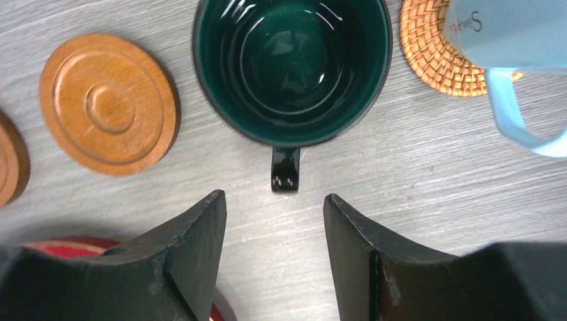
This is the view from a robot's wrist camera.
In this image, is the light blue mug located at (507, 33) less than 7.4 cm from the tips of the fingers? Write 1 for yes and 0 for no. 0
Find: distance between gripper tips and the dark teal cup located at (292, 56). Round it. 12 cm
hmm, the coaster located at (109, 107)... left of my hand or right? left
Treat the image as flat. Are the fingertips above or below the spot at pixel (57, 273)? above
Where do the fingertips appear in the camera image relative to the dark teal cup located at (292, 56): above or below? below
